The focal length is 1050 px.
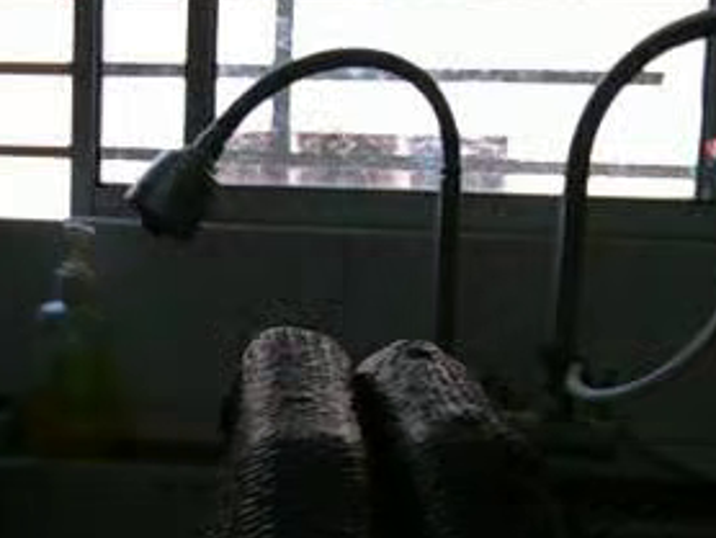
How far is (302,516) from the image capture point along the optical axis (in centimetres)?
6.8

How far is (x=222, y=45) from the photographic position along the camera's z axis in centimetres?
98.4

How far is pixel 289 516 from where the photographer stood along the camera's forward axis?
6.7cm

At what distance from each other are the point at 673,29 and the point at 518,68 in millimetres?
369

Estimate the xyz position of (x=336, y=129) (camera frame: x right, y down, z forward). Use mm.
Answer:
(-21, -118, 895)

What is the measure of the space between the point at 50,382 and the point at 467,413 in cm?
73.5

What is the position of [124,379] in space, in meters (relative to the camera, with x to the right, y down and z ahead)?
(-0.188, 0.089, 0.827)

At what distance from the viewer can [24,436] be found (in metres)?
0.79

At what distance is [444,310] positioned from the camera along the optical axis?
0.70 meters

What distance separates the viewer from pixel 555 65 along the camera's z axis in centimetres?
96.6

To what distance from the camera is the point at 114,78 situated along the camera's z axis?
3.116 feet

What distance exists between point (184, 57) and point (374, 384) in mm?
905

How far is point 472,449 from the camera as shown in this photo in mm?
78

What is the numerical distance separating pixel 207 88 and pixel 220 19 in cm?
8.5

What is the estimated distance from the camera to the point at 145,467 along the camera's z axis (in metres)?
0.78

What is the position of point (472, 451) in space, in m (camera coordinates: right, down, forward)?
(0.008, 0.013, 0.077)
